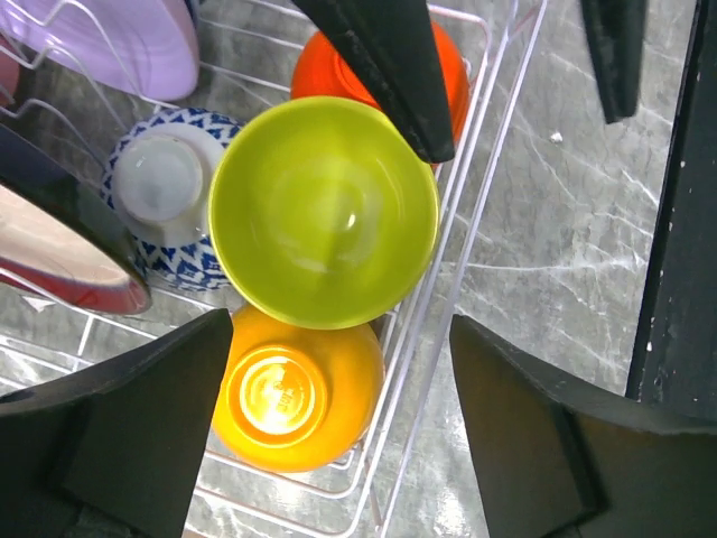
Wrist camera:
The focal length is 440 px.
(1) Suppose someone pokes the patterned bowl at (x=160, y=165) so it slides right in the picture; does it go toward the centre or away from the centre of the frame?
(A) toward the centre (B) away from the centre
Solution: (A) toward the centre
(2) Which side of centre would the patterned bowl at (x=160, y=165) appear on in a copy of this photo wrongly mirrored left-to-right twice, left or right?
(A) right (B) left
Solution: (B) left
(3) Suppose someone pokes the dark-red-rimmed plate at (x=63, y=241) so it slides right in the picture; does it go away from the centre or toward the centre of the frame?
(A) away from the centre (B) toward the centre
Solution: (B) toward the centre
